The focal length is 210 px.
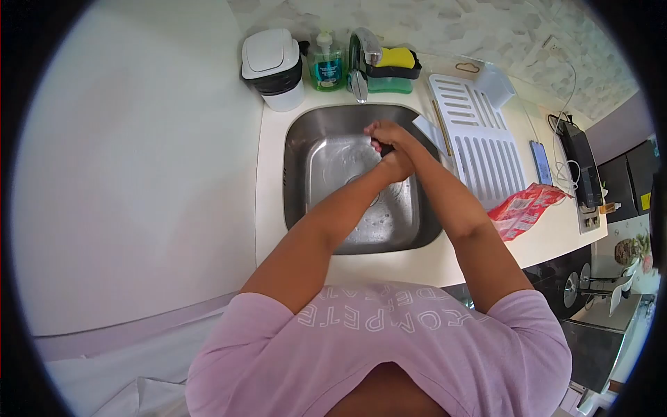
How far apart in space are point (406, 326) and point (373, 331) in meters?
0.03

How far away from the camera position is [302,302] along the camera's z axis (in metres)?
0.22

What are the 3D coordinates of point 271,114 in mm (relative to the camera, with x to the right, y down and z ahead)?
(-180, -284, 501)

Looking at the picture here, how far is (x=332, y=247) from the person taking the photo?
12.30 inches

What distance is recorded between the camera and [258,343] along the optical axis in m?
0.15

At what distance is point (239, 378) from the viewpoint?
4.57 inches

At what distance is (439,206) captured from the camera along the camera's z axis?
1.052 ft

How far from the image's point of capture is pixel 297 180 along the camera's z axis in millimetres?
647

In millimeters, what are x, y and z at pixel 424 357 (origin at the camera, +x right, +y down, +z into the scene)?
(71, 114, 141)

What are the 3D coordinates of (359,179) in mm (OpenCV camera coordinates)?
(36, -73, 377)

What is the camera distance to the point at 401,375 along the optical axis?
12.4cm

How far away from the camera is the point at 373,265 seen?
437mm

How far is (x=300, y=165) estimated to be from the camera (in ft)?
2.11

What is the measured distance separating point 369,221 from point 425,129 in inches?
12.77
